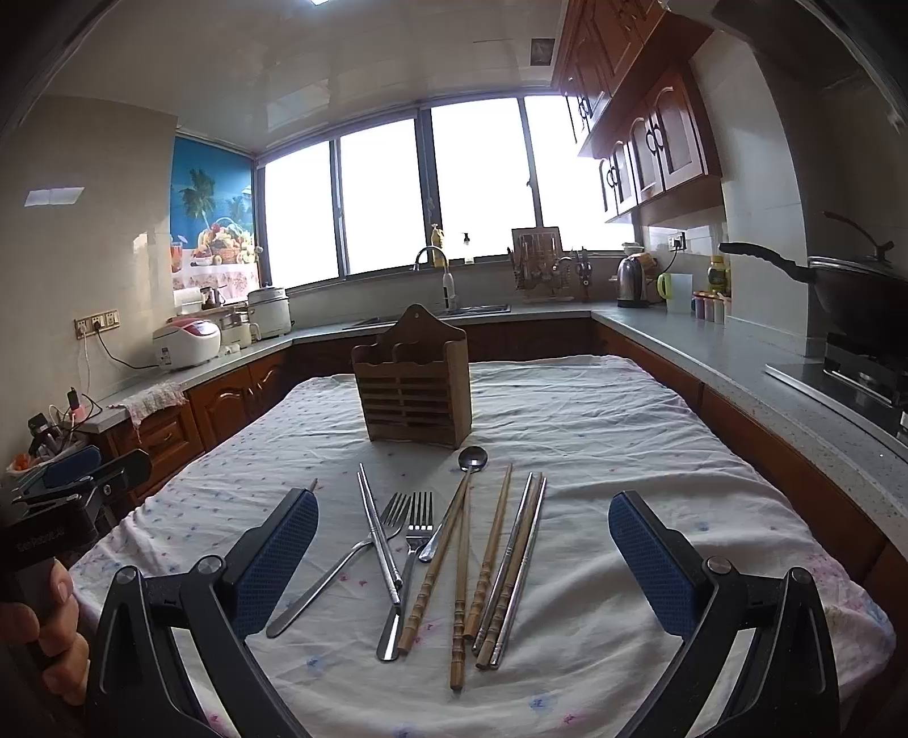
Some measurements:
Question: To put the kettle at (x=631, y=280) where the rice cooker at (x=187, y=342) is, should it go right or left in the photo? Answer in JSON.
Answer: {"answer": "left"}

Question: If the kettle at (x=631, y=280) stays put, does the wooden holder at (x=414, y=372) need a nudge closer to the camera or farther from the camera to meet it? Answer in JSON.
Answer: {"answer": "farther"}

Question: Imagine sliding the rice cooker at (x=187, y=342) to where the spoon at (x=474, y=457) is: how far left/right, up/down and forward/back does it go, by the camera's axes? Report lengths in mm. Positive means right and down and forward. Answer in JSON.
Answer: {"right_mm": 1178, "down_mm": 279, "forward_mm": -734}

Question: Which way, left or right, should the rice cooker at (x=187, y=342) be dragged across the image to reach the wooden holder at (x=414, y=372)? Answer in JSON.
Answer: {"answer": "right"}

Question: Looking from the kettle at (x=631, y=280) in the image, is the spoon at (x=474, y=457) up or down? Answer in JSON.
Answer: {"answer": "down"}

